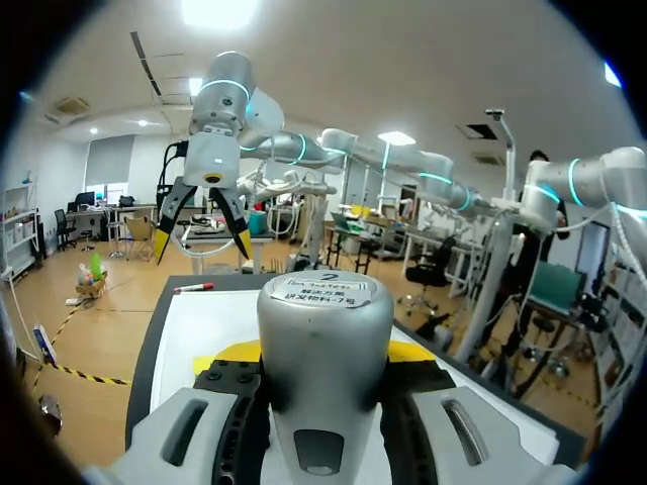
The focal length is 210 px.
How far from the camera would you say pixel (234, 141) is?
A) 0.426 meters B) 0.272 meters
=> B)
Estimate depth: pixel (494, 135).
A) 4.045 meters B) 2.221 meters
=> B)
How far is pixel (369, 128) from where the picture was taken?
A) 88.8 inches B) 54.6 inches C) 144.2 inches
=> C)
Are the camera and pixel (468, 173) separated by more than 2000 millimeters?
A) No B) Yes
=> B)
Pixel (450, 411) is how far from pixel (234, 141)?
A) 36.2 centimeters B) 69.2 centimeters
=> A)
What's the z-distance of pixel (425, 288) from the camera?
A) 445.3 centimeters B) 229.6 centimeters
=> B)
